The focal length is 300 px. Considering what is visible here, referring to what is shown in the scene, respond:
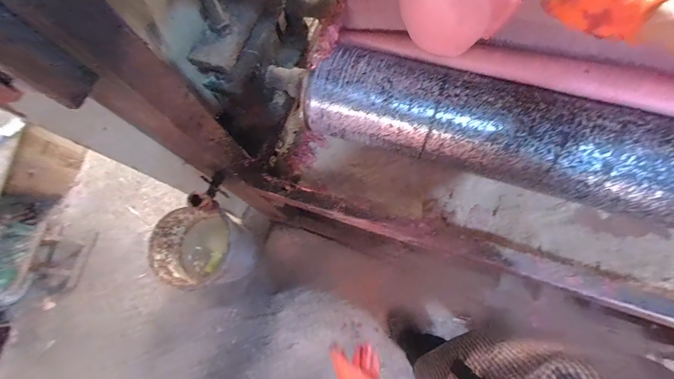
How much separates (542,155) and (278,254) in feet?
3.55

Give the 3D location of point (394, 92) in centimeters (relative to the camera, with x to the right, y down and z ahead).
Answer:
(11.8, -20.0, 61.9)

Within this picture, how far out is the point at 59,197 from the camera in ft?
4.64

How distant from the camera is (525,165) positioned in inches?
23.82

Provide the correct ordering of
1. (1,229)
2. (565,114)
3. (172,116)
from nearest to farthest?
(172,116), (565,114), (1,229)

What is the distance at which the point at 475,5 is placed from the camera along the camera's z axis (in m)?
0.48

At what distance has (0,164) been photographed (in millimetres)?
1214

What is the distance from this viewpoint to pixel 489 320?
124.0cm

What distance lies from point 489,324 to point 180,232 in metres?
1.33

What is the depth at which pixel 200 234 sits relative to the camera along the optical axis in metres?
1.29

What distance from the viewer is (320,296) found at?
1.32m

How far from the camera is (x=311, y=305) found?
129.7 cm

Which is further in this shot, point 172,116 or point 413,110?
point 413,110

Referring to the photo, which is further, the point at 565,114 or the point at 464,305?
the point at 464,305

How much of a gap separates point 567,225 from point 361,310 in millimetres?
822

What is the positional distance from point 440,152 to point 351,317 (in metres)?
0.93

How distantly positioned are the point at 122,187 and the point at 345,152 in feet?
4.05

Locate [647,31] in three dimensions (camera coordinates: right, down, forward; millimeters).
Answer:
(345, -175, 334)

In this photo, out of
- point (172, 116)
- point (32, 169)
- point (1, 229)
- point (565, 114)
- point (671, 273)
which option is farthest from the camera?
point (32, 169)

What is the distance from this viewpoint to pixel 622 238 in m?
0.79

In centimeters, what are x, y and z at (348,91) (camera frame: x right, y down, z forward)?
(2.4, -20.9, 64.0)

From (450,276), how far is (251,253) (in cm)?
87.2

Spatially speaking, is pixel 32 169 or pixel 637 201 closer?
pixel 637 201
